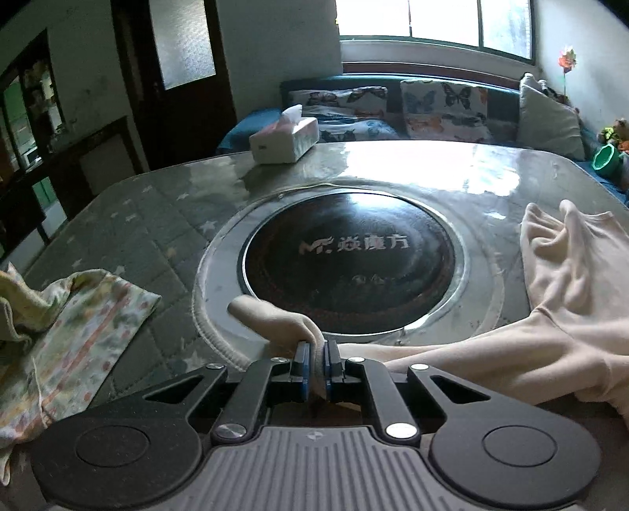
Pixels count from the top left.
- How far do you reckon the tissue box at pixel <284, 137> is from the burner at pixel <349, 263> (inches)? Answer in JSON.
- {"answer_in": 11.2}
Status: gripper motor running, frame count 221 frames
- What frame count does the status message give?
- 221 frames
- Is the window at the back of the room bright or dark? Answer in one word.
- Bright
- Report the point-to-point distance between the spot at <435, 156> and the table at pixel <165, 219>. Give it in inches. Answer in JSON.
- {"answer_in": 18.2}
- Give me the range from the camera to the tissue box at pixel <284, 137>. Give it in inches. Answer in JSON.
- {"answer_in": 17.4}
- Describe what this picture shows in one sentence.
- A black gripper reaches over a round table holding a pale beige garment, with a patterned cloth, a tissue box and a dark round panel on the table and a blue sofa behind it.
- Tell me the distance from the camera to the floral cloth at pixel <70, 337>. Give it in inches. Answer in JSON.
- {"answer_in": 8.6}
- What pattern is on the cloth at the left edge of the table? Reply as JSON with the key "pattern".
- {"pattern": "floral"}
